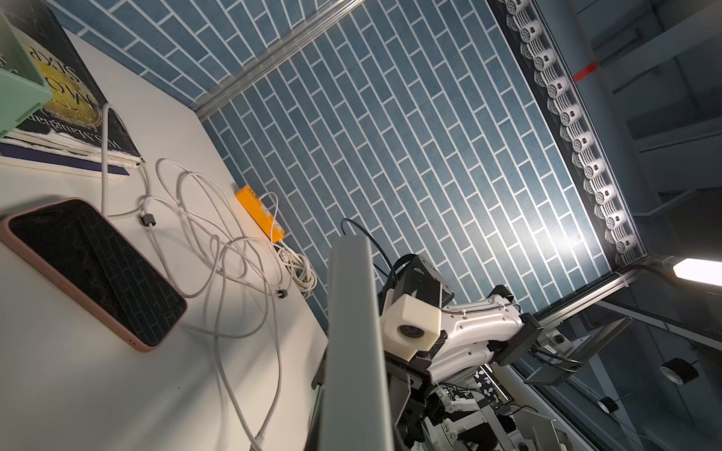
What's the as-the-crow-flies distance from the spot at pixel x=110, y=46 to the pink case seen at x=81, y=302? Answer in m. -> 0.475m.
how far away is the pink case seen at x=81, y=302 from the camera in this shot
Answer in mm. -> 212mm.
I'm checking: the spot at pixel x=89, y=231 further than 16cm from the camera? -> Yes.
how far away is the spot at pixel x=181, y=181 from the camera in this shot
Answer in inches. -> 16.9in.
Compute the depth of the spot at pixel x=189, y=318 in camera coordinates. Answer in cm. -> 30.8cm.
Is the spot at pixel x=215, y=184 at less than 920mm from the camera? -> Yes.
